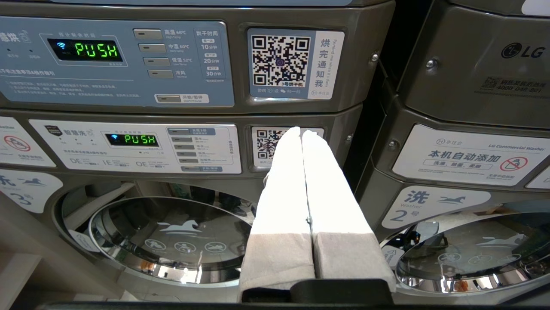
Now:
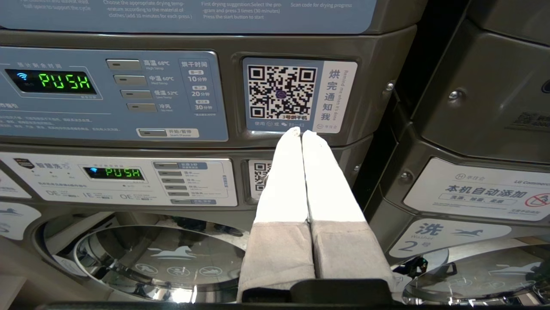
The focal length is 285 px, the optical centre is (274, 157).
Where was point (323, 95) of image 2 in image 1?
[316, 62]
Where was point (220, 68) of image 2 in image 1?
[228, 37]
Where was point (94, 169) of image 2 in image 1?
[115, 136]
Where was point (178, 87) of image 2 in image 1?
[193, 55]
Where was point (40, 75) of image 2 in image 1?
[76, 45]
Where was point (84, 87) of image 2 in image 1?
[112, 55]
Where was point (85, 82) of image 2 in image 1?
[113, 51]
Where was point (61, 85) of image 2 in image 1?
[93, 53]
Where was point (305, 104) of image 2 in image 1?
[300, 71]
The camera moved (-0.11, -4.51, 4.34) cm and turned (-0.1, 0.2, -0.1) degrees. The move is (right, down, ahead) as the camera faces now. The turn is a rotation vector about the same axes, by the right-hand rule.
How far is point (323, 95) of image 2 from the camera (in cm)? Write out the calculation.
In image 1: (316, 62)
Lens distortion: small
Corrected for the turn = (316, 62) rotated by (0.1, -0.2, 0.1) degrees = (315, 62)
Disparity in y = 62 − 95 = -33 px
Pixels from centre = 62 − 157 = -95 px
Depth = (focal length × move down − pixels from centre × move ahead) / disparity = (285 × (-4.51) − (-95) × 4.34) / (-33) = (-1285.35 − (-412.3)) / (-33) = -873.05 / (-33) = 26.5 cm
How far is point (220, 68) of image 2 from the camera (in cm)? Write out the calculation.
In image 1: (228, 37)
Lens distortion: small
Corrected for the turn = (228, 37) rotated by (0.1, -0.2, 0.1) degrees = (227, 36)
Disparity in y = 36 − 68 = -32 px
Pixels from centre = 36 − 157 = -121 px
Depth = (focal length × move down − pixels from centre × move ahead) / disparity = (285 × (-4.51) − (-121) × 4.34) / (-32) = (-1285.35 − (-525.14)) / (-32) = -760.21 / (-32) = 23.8 cm
